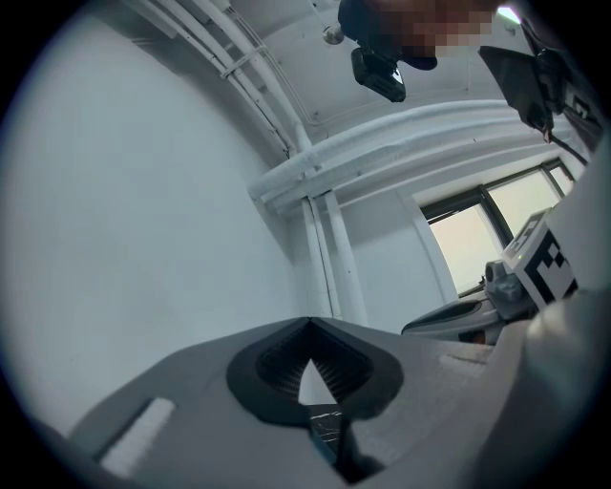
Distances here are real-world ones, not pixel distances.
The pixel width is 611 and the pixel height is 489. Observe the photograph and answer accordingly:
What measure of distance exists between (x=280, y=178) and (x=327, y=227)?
50.3cm

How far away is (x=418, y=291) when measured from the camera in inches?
29.14

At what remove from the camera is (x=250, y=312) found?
661 millimetres

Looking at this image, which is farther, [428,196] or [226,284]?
[428,196]

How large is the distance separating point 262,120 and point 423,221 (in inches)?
60.57

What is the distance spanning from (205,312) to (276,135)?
1.480 m

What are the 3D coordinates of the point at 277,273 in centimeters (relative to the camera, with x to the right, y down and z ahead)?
(-20.1, 19.3, 97.2)

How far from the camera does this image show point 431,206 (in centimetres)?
104.2

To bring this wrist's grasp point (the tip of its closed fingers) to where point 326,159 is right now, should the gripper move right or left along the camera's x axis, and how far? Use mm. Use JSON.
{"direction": "right", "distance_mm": 110}

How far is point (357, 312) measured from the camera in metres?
0.687

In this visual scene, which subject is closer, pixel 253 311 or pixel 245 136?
pixel 253 311

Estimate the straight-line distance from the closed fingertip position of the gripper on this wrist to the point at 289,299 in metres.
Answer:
0.952

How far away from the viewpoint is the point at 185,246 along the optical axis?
1.538 ft

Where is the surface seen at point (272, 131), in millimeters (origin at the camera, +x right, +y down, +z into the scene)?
(-313, -1058, 1109)

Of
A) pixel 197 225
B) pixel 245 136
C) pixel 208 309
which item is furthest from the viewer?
pixel 245 136

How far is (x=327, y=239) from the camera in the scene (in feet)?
3.504

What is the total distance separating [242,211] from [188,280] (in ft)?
1.711

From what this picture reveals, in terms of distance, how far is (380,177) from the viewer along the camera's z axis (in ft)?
3.461

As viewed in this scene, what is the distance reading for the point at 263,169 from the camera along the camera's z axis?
1.245 m

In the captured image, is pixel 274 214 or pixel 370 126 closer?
pixel 370 126

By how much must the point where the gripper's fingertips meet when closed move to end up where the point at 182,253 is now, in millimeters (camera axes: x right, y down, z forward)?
(-480, -23, 342)

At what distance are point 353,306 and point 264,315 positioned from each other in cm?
48.4

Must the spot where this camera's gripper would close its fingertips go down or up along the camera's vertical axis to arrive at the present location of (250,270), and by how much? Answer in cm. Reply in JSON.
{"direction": "down", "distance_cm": 8.6}

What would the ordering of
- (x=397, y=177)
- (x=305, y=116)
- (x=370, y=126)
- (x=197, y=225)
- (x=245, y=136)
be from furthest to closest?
(x=305, y=116) > (x=245, y=136) > (x=397, y=177) > (x=370, y=126) > (x=197, y=225)

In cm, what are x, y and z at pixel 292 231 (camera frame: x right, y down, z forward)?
(-12.7, -12.9, 130.9)

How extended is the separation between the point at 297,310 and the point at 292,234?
0.654 meters

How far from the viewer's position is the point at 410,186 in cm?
94.4
